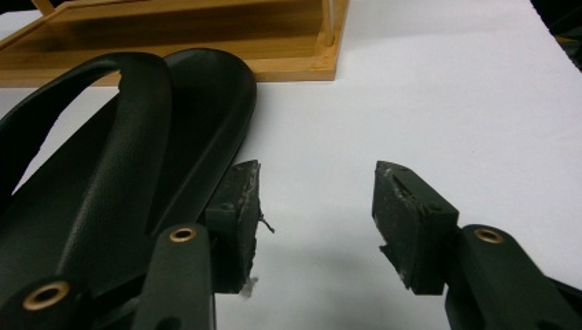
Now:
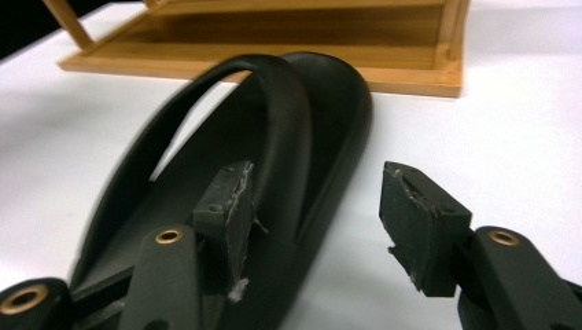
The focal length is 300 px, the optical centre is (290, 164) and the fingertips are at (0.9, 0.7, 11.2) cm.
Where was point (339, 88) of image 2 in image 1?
[225, 81]
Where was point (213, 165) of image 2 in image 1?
[89, 170]
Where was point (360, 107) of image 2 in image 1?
[240, 97]
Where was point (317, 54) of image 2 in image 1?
[209, 49]
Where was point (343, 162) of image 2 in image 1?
[215, 151]
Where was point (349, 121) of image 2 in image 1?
[227, 112]
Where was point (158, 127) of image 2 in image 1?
[8, 131]
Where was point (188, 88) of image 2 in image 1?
[41, 90]
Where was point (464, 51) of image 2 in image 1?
[342, 37]
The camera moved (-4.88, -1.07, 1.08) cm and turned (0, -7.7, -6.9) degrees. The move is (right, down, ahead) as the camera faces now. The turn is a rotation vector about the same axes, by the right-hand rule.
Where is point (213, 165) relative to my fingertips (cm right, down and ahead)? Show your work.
In image 1: (89, 170)
Lens distortion: small
Without the rotation = (89, 170) rotated by (0, 7.7, 6.9) degrees = (143, 149)
Parallax in x = 143 - 213 = -70 px
Pixels from centre = 143 - 290 = -147 px
Depth = (focal length × move right - pixels from centre × move ahead) / parallax = (300 × (-4.88) - (-147) × 1.08) / (-70) = (-1464 - (-158.76)) / (-70) = -1305.24 / (-70) = 18.6 cm
Right of the camera = (x - centre x) × depth / focal length = (213 - 290) × 18.6 / 300 = -4.8 cm
Down from the camera = (y - centre y) × depth / focal length = (165 - 164) × 18.6 / 300 = 0.1 cm
Offset = (right, down, depth) - fingertips = (-4.8, 0.1, 18.6) - (0.9, 0.7, 11.2) = (-5.7, -0.6, 7.4) cm
Between the fingers? no
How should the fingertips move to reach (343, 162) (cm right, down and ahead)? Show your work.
In image 1: (215, 151)
Lens distortion: small
Without the rotation = (215, 151) rotated by (0, 7.7, 6.9) degrees = (259, 145)
Parallax in x = 259 - 343 = -84 px
Pixels from centre = 259 - 290 = -31 px
Depth = (focal length × move right - pixels from centre × move ahead) / parallax = (300 × (-4.88) - (-31) × 1.08) / (-84) = (-1464 - (-33.48)) / (-84) = -1430.52 / (-84) = 17.0 cm
Right of the camera = (x - centre x) × depth / focal length = (343 - 290) × 17.0 / 300 = 3.0 cm
Down from the camera = (y - centre y) × depth / focal length = (162 - 164) × 17.0 / 300 = -0.1 cm
Offset = (right, down, depth) - fingertips = (3.0, -0.1, 17.0) - (0.9, 0.7, 11.2) = (2.1, -0.8, 5.8) cm
Between the fingers? no
